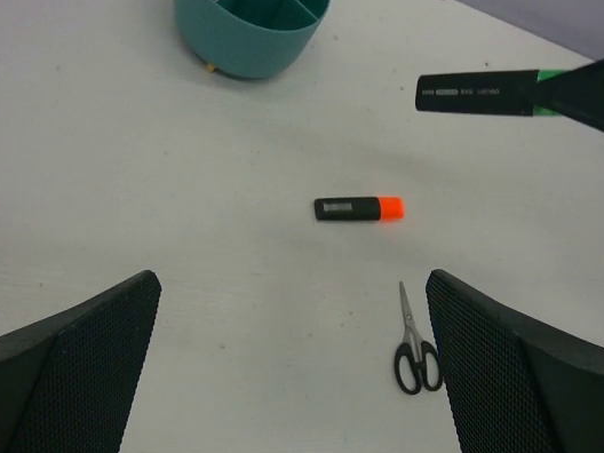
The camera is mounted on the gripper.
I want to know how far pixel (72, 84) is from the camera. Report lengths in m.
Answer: About 0.42 m.
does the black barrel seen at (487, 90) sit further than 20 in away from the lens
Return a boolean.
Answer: False
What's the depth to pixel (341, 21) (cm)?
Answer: About 58 cm.
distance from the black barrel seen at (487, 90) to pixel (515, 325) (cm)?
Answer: About 21 cm.
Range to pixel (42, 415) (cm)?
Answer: About 9 cm.
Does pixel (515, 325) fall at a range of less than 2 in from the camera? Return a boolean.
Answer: False
